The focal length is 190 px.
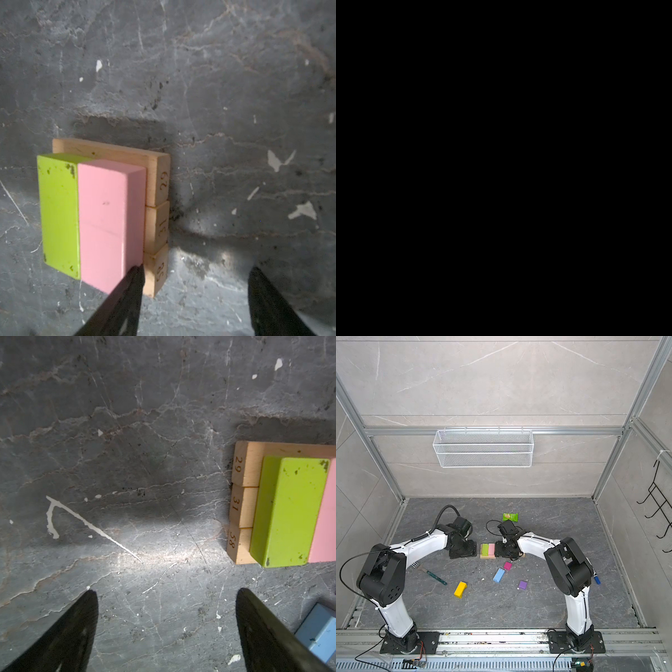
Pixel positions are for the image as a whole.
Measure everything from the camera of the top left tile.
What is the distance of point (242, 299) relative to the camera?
0.311 ft

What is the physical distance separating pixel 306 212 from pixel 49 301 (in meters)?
0.219

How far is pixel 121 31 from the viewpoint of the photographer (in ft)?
0.356

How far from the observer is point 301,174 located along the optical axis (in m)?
0.074

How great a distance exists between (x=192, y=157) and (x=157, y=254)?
0.172 ft

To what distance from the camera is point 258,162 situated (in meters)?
0.082

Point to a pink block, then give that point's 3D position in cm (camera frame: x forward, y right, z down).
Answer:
(107, 221), at (9.1, -2.7, 2.3)

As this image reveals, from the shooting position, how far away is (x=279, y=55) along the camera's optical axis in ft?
0.237

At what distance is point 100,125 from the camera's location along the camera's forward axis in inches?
4.96

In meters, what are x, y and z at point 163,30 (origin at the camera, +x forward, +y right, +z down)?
(0.096, -0.002, -0.065)

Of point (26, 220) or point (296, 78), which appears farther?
point (26, 220)

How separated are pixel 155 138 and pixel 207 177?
0.035m

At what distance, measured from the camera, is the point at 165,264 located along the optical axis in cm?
11.3

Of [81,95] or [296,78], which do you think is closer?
[296,78]

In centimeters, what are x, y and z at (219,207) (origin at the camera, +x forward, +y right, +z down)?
(9.4, 2.7, 1.9)

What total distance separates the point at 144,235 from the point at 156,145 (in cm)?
4.5

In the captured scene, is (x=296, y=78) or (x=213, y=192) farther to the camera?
(x=213, y=192)

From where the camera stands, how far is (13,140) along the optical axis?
17.5 centimetres
